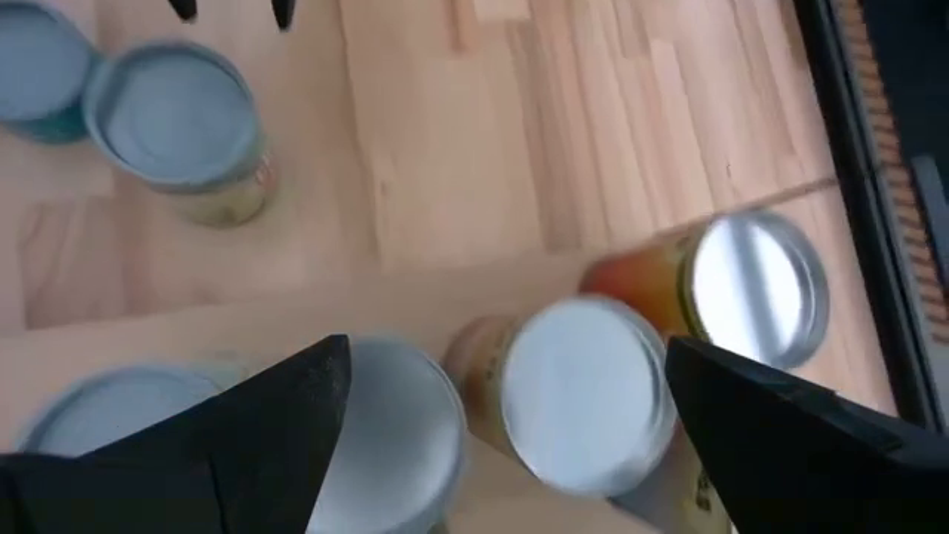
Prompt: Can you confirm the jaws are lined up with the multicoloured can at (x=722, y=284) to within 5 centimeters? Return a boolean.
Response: false

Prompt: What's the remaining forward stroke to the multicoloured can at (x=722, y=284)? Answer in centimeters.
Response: 7.8 centimeters or so.

